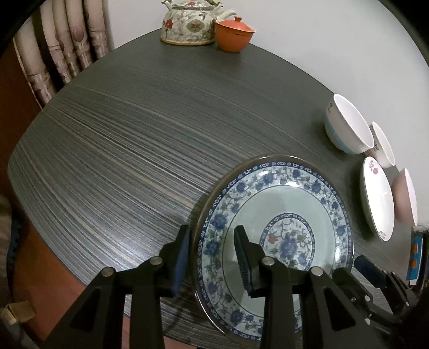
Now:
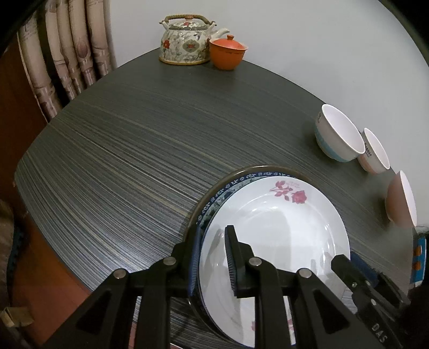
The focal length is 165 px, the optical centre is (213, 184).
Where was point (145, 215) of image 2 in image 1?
[147, 208]
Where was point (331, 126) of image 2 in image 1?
[342, 117]
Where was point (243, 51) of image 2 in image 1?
[251, 33]
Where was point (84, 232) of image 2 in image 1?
[81, 228]
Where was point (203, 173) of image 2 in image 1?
[211, 161]
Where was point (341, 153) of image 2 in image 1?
[351, 145]
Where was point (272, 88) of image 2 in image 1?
[280, 73]
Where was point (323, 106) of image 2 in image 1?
[334, 96]
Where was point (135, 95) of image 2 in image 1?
[134, 77]
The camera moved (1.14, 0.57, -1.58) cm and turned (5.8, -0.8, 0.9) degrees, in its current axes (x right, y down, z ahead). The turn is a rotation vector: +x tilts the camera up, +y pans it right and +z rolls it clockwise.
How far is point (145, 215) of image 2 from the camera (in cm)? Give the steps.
Same point in image 1: (147, 208)
Lens distortion: too large to triangulate
Estimated depth ≈ 16.0 cm
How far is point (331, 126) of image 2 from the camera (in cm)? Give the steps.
Same point in image 1: (342, 117)
Lens distortion: too large to triangulate
Estimated depth ≈ 19.6 cm
